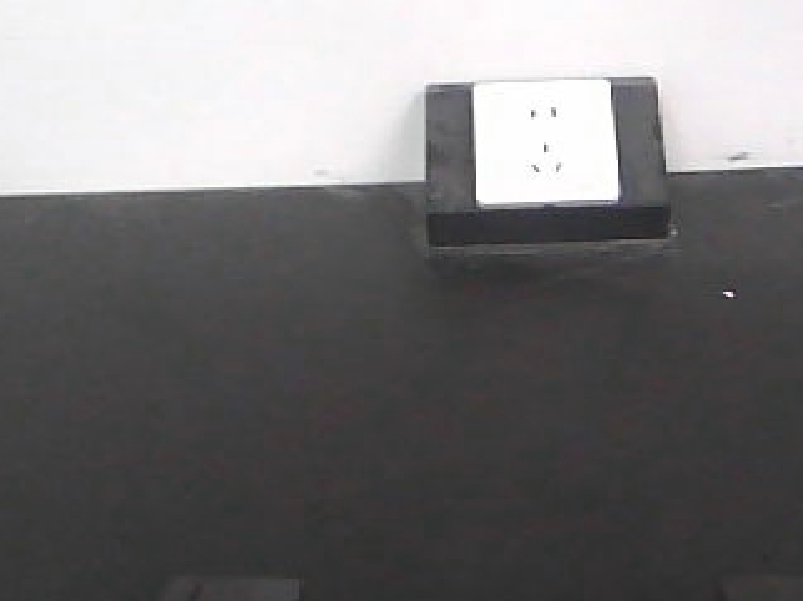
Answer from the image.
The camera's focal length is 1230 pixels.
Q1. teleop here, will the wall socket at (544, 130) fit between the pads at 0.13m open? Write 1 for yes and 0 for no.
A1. 1

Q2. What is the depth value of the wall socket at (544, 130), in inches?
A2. 29.4in

